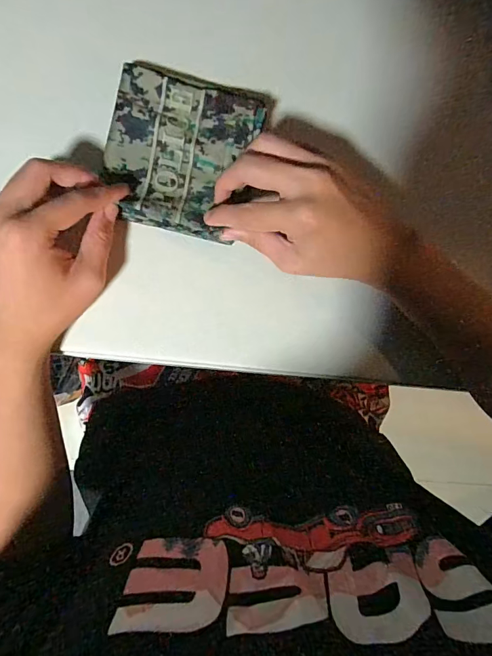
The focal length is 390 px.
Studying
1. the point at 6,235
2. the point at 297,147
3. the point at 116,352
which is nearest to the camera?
the point at 6,235

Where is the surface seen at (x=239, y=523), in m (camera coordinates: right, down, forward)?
(-0.005, 0.138, 0.275)

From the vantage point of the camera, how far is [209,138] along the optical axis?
0.32 metres

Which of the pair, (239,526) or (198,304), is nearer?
(239,526)

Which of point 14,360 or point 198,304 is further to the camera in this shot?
point 198,304

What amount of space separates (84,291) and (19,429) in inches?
5.06

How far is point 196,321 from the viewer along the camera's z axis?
1.156 feet

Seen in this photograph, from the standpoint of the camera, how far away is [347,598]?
0.759 ft

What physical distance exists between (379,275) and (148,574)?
259 millimetres

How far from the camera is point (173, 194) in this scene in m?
0.32

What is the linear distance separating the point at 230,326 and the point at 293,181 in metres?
0.14

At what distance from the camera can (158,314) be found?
346mm

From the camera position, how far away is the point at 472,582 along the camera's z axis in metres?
0.23

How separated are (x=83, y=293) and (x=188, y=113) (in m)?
0.17

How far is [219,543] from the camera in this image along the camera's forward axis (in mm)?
254

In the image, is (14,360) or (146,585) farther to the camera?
(14,360)

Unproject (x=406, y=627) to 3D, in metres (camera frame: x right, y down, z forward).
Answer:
(0.085, 0.158, 0.206)

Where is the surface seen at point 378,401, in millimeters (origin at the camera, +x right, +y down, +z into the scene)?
(192, 107, 566)

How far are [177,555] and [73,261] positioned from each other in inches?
8.37

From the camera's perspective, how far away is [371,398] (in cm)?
55.1

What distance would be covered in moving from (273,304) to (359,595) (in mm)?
220

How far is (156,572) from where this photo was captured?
9.38 inches

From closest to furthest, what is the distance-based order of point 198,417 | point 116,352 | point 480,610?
point 480,610
point 116,352
point 198,417
